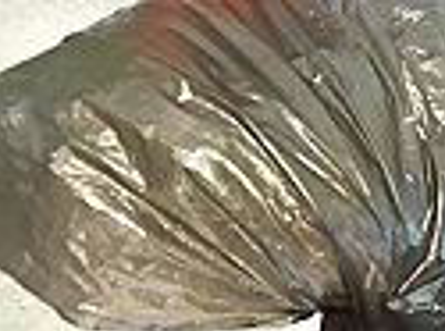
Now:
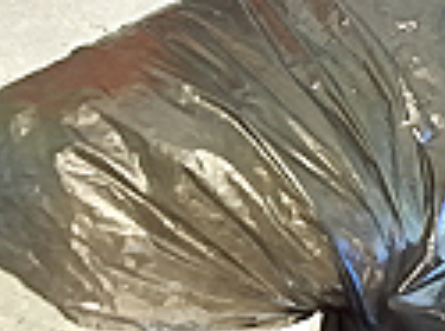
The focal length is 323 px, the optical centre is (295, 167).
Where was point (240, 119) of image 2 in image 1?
moved
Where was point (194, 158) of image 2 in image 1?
moved
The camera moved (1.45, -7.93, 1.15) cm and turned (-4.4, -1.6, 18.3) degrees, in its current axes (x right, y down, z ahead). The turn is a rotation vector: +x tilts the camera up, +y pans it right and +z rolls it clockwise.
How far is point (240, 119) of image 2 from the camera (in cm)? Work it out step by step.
Same point in image 1: it moved, so can't triangulate
Depth by eye: about 13.2 cm
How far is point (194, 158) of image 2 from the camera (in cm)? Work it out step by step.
Same point in image 1: it moved, so can't triangulate
Depth by eye: about 13.0 cm
